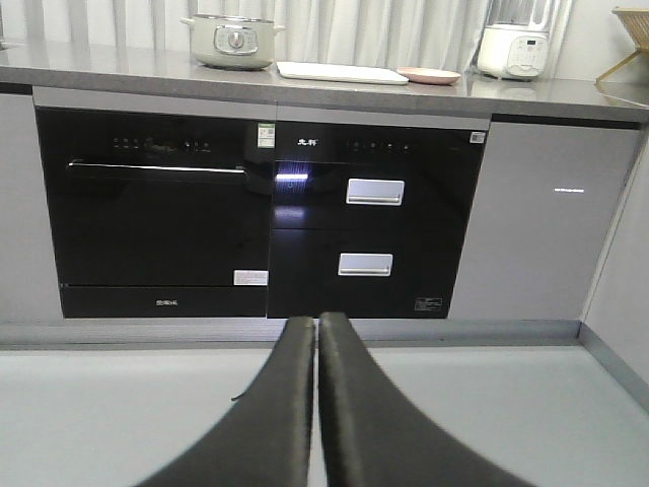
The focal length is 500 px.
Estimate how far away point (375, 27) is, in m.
1.854
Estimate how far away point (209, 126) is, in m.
1.297
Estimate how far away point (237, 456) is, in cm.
6.7
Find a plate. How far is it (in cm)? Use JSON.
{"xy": [420, 75], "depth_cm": 149.5}
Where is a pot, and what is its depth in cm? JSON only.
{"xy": [235, 43], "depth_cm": 139.0}
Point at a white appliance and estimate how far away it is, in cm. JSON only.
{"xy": [514, 45], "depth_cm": 171.3}
